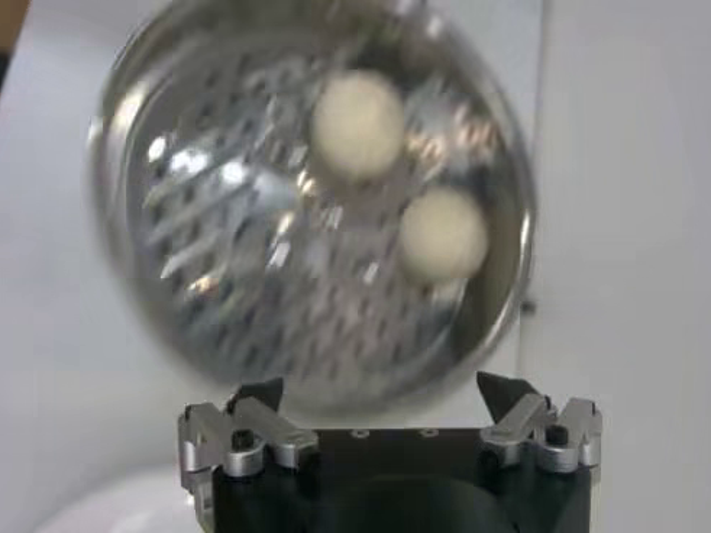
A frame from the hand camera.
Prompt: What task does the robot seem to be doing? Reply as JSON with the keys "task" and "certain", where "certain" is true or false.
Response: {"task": "picking up or placing round food-like items", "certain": false}

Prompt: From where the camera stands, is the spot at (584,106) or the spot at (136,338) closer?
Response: The spot at (136,338)

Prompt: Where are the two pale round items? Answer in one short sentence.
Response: They are in the shiny round metal container with holes in its base.

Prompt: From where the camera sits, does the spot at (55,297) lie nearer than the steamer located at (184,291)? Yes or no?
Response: No

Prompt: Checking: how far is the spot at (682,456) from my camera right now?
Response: 518 millimetres

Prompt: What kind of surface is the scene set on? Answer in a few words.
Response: A plain, whitish surface

